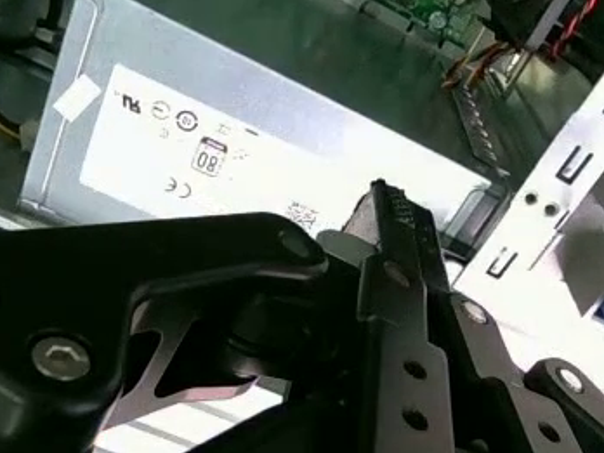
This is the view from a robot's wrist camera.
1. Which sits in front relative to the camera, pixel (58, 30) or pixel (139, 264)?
pixel (139, 264)
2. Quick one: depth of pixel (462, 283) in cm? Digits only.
21.6
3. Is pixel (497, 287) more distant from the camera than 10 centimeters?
Yes
